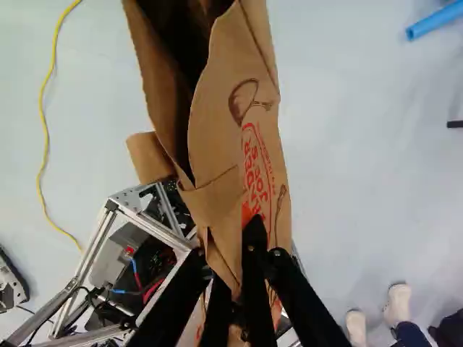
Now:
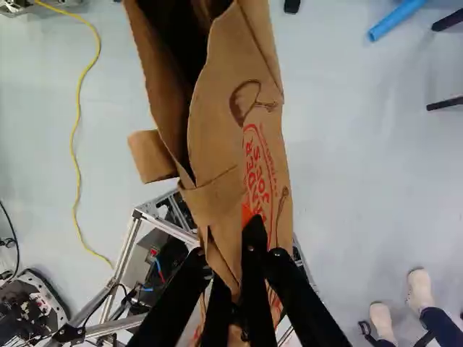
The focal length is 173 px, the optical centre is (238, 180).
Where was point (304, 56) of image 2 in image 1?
[335, 41]
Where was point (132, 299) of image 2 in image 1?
[99, 297]
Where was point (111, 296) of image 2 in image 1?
[70, 299]
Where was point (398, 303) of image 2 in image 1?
[375, 312]
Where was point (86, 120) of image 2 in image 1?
[62, 72]
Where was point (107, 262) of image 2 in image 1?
[74, 241]
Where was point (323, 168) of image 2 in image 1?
[330, 171]
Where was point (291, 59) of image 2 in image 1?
[319, 41]
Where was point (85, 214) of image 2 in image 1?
[52, 185]
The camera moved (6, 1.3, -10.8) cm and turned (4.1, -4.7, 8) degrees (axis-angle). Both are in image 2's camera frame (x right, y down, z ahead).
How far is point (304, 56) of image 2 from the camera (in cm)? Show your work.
Match in image 1: (335, 41)
Lens distortion: small
With the camera's turn undone = (335, 41) rotated by (-4.1, 4.7, -8) degrees = (329, 42)
Disparity in x = 329 - 304 = 25 px
Pixels from centre = 329 - 238 = 91 px
Depth = (focal length * move right - pixels from centre * move ahead) / disparity = (173 * 6 - 91 * (-10.8)) / 25 = (1038 - (-982.8)) / 25 = 2020.8 / 25 = 80.8 cm
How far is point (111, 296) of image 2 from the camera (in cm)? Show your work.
Match in image 1: (70, 299)
Lens distortion: too large to triangulate
Depth: about 52.2 cm
